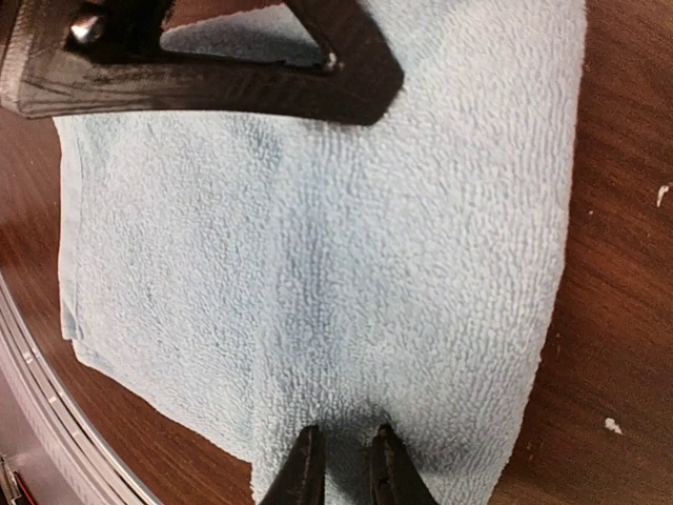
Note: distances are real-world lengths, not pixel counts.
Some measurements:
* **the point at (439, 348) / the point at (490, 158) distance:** 4 cm
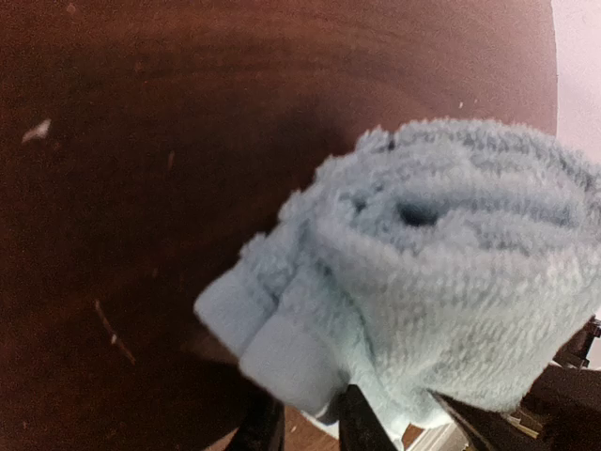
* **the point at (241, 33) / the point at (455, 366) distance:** 10 cm
